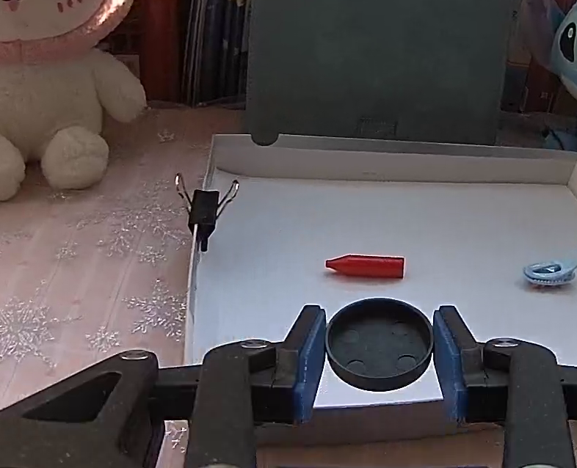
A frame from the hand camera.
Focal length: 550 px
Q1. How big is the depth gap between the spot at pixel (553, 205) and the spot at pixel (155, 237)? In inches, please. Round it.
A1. 2 in

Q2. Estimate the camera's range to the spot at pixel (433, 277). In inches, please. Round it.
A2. 13 in

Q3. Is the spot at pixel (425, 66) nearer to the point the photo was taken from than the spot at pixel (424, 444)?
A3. no

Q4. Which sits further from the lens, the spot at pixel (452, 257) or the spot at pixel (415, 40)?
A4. the spot at pixel (415, 40)

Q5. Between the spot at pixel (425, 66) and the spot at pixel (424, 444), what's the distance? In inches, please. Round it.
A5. 12 in

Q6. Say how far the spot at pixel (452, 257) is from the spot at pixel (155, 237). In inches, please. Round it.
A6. 7 in

